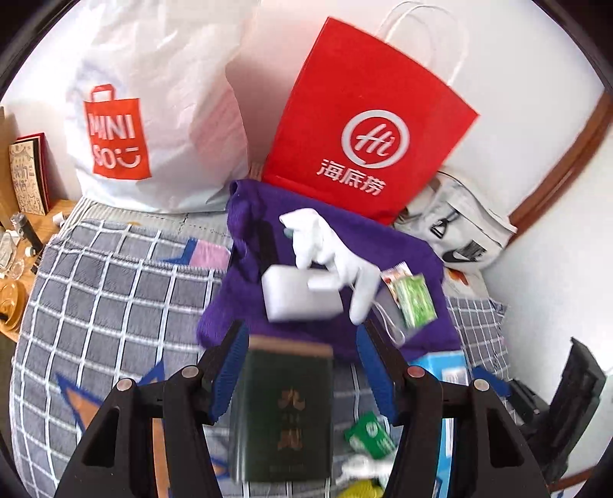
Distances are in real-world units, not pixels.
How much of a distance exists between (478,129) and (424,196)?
21.6 cm

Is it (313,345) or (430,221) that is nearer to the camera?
(313,345)

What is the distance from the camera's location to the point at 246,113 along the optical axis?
304 mm

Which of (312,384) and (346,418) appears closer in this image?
(312,384)

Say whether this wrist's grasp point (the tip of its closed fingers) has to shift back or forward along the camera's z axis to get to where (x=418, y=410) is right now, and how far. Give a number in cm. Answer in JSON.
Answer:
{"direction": "back", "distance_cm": 7.5}

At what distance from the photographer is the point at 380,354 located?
0.285ft

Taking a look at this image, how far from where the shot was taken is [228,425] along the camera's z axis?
174 mm

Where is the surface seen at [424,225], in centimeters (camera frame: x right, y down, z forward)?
(22.2, -7.4, 38.4)

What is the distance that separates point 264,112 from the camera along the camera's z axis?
0.303 metres

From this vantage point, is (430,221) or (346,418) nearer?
(346,418)

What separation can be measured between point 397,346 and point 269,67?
433mm

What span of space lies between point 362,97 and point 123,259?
1.054ft

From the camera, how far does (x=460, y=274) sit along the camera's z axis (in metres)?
0.474

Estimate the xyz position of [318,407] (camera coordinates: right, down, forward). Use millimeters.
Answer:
(12, 110, 160)

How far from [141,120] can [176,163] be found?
0.192 ft

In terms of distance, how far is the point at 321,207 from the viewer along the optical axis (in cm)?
33.2

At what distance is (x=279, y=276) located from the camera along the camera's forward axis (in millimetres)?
227

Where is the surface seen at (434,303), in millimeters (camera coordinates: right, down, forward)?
(218, 62, 344)

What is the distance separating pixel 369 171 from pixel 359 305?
0.597 feet

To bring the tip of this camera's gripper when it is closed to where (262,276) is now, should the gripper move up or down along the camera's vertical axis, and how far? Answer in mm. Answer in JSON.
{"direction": "up", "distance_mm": 24}

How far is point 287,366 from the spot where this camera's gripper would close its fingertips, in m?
0.059

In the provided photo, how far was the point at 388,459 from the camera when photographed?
0.195 m

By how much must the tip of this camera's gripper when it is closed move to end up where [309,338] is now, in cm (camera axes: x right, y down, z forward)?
(0.7, 3.6, 9.5)

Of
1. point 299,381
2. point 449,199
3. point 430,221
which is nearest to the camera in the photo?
point 299,381

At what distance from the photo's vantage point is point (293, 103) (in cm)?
21.6

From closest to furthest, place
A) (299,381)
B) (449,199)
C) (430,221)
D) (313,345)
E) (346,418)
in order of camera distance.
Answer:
(299,381) < (313,345) < (346,418) < (449,199) < (430,221)

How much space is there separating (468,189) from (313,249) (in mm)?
320
